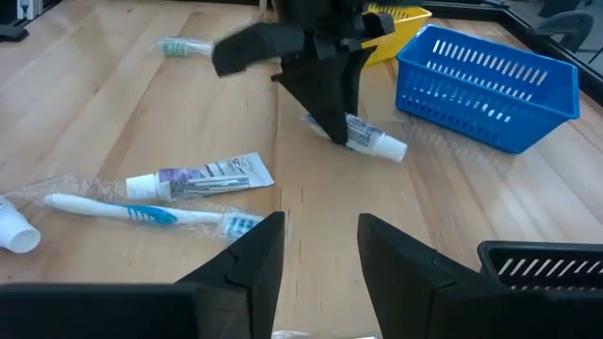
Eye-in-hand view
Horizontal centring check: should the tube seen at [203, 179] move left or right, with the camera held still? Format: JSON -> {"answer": "right"}
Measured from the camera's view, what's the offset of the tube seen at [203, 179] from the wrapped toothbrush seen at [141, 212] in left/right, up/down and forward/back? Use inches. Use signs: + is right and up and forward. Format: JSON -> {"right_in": 1.5, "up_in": 0.8, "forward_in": 0.5}
